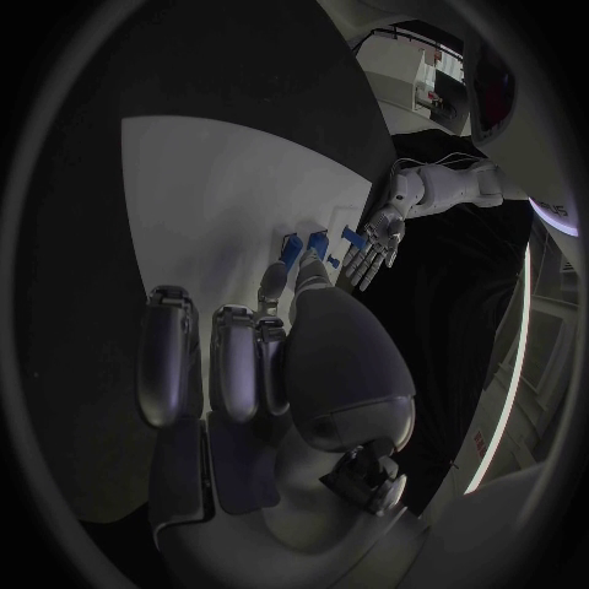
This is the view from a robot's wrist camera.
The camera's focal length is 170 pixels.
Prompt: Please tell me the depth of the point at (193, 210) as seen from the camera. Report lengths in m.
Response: Its depth is about 0.088 meters.

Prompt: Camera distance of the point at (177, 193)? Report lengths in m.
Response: Close to 0.075 meters.

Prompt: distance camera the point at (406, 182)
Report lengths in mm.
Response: Depth: 345 millimeters.

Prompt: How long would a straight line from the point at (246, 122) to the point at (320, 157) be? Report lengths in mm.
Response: Just about 100 millimeters.

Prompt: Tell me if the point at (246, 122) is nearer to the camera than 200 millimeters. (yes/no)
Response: yes

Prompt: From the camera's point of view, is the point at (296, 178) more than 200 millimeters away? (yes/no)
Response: no

